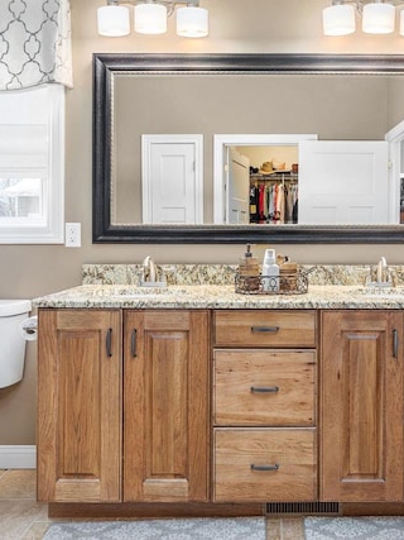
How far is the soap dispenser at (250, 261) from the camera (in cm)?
239.3
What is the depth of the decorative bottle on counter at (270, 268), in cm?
235.5
